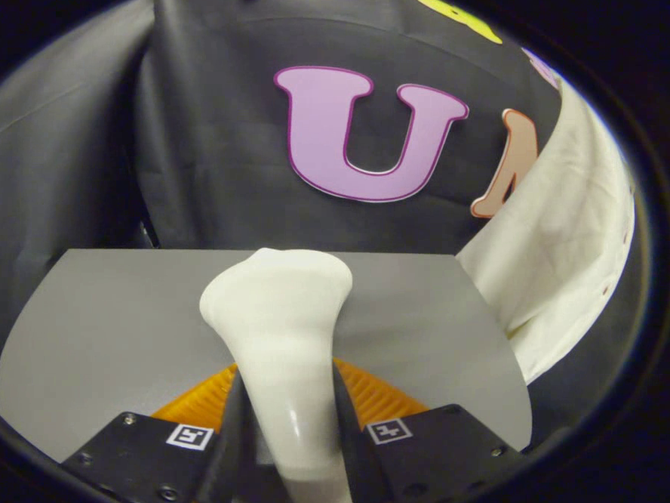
Depth to the grey table at x=104, y=327, please. No need to be exact. 14 centimeters.
Which of pixel x=338, y=111 and pixel x=421, y=180 is at the front, depth-wise? Pixel x=338, y=111.
Distance of pixel x=465, y=217 from the lens? No need to be exact. 54 centimeters.
What distance is pixel x=352, y=378 from the camera at? No need to be exact. 12 centimeters.
I want the one farther from the camera, pixel x=487, y=183 or pixel x=379, y=254. Pixel x=487, y=183.
So how far is the grey table at x=104, y=327 from pixel x=421, y=180? No need to be exact. 57 centimeters.
